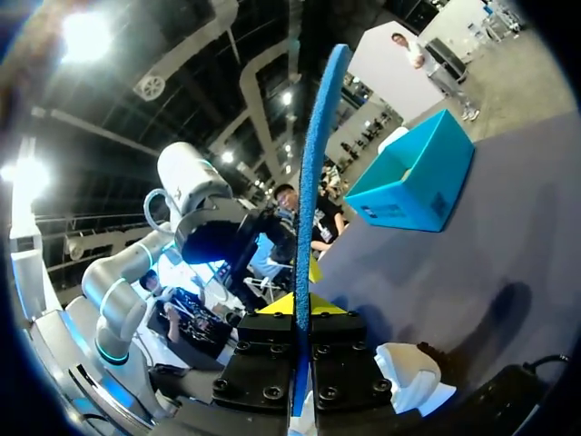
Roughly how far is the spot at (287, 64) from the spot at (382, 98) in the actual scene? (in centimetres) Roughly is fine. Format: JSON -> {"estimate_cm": 364}
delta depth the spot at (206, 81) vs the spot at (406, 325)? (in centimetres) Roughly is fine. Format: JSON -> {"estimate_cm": 376}
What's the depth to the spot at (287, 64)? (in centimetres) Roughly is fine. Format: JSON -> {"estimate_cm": 518}
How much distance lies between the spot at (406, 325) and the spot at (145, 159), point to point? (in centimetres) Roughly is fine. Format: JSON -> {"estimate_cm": 687}
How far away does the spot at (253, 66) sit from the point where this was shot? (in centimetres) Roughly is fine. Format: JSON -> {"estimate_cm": 452}
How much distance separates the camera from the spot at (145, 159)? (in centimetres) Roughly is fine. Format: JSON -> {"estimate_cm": 425}
